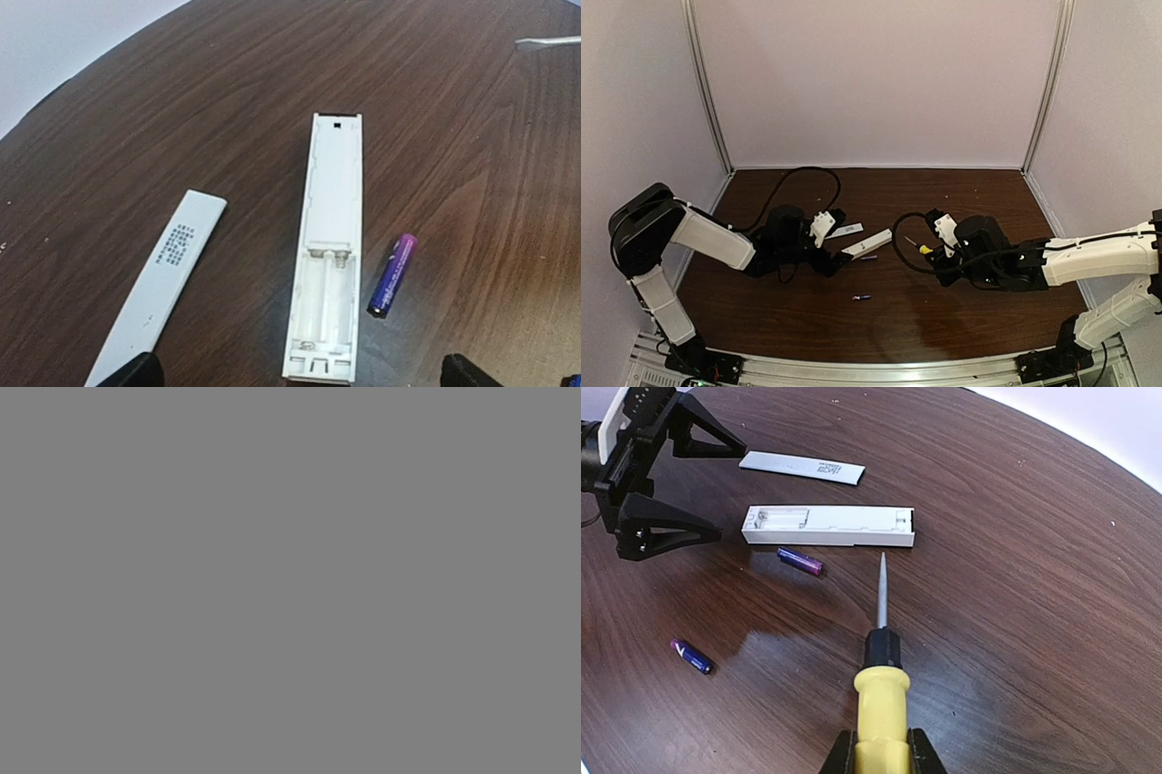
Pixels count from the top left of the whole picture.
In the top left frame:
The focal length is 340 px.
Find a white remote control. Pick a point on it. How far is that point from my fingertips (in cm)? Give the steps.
Where the fingertips would meet: pixel (300, 377), depth ≈ 9.3 cm
White remote control: pixel (328, 242), depth ≈ 15.7 cm
Ahead = object depth - fingertip depth = 15.7 - 9.3 = 6.4 cm
Right of the fingertips ≈ 1.4 cm
Down from the fingertips ≈ -3.4 cm
Straight-line distance = √(ahead² + right² + down²) = √(6.4² + 1.4² + (-3.4)²) = 7.4 cm
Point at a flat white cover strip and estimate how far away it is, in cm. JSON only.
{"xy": [157, 289], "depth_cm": 17.0}
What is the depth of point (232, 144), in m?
0.23
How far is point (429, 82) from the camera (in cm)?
25.2
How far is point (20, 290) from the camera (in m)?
0.18
